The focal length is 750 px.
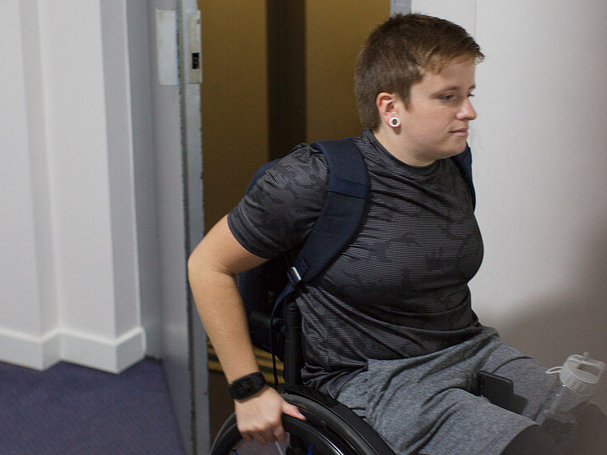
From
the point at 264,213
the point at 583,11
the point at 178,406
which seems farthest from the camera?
the point at 178,406

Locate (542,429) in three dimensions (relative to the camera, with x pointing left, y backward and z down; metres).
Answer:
(-0.35, -1.10, 0.29)

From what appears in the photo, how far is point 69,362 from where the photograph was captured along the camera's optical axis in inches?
102

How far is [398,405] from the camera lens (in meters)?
1.14

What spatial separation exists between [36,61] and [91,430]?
3.72 ft

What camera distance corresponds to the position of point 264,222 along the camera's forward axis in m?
1.16

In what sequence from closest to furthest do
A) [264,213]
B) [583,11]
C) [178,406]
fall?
[264,213] → [583,11] → [178,406]

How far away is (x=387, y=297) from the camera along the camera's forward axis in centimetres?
118

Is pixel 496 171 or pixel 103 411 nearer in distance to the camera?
pixel 496 171

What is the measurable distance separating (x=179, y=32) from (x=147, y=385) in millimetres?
1246

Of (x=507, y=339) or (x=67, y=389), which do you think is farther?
(x=67, y=389)

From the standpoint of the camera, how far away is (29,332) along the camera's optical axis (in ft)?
8.30

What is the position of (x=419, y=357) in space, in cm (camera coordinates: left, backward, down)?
(-19, -121, 21)

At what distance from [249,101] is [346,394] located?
139cm

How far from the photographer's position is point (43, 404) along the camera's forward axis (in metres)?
2.30

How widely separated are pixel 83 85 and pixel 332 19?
0.80 metres

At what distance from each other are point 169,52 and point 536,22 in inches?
32.8

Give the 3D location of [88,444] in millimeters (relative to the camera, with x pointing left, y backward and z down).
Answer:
(592, -2087, 599)

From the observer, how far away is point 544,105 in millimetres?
1630

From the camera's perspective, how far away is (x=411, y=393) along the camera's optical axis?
1149mm

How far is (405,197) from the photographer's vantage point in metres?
1.19

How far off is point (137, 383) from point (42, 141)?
84 centimetres

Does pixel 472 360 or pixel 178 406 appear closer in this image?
pixel 472 360
